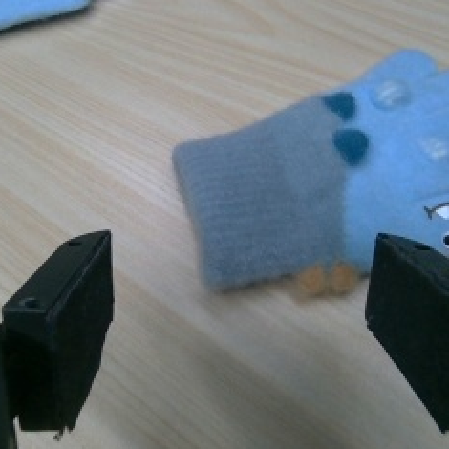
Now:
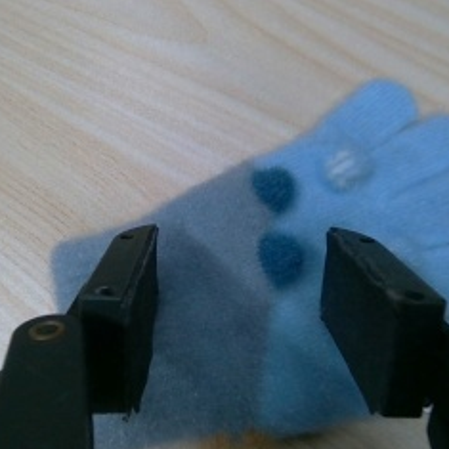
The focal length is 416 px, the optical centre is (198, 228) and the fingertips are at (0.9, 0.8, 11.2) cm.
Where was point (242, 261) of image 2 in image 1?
[321, 149]
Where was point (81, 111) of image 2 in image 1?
[181, 77]
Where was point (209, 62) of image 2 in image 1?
[276, 45]
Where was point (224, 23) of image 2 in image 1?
[285, 23]
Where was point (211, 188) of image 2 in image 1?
[292, 109]
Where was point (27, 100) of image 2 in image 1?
[140, 71]
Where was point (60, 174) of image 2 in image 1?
[167, 115]
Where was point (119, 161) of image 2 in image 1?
[214, 106]
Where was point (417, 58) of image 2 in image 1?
[431, 38]
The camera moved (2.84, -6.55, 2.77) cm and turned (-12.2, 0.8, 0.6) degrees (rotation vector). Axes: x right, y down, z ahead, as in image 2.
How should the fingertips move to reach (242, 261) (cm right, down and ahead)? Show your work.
Same point in image 1: (321, 149)
Lens distortion: small
With the camera's turn undone = (321, 149) rotated by (12.2, -0.8, -0.6) degrees = (321, 51)
Parallax in y = 51 - 261 = -210 px
Pixels from centre = 51 - 228 = -177 px
Depth = (focal length · move down - pixels from centre · move ahead) / parallax = (416 · (-6.55) - (-177) · 2.77) / (-210) = (-2724.8 - (-490.29)) / (-210) = -2234.51 / (-210) = 10.6 cm
Right of the camera = (x - centre x) · depth / focal length = (242 - 198) · 10.6 / 416 = 1.1 cm
Down from the camera = (y - centre y) · depth / focal length = (261 - 228) · 10.6 / 416 = 0.8 cm
From the fingertips = (right, down, depth) - fingertips = (1.1, 0.8, 10.6) - (0.9, 0.8, 11.2) = (0.2, 0.0, -0.6) cm
If I closed now, would that point be between the fingertips? yes
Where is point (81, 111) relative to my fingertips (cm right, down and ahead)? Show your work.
Same point in image 1: (181, 77)
Lens distortion: small
With the camera's turn undone = (181, 77) rotated by (12.2, -0.8, -0.6) degrees = (171, -33)
Parallax in y = -33 - 111 = -144 px
Pixels from centre = -33 - 228 = -261 px
Depth = (focal length · move down - pixels from centre · move ahead) / parallax = (416 · (-6.55) - (-261) · 2.77) / (-144) = (-2724.8 - (-722.97)) / (-144) = -2001.83 / (-144) = 13.9 cm
Right of the camera = (x - centre x) · depth / focal length = (81 - 198) · 13.9 / 416 = -3.9 cm
Down from the camera = (y - centre y) · depth / focal length = (111 - 228) · 13.9 / 416 = -3.9 cm
From the fingertips = (right, down, depth) - fingertips = (-3.9, -3.9, 13.9) - (0.9, 0.8, 11.2) = (-4.8, -4.7, 2.7) cm
If I closed now, would that point be between the fingertips? no
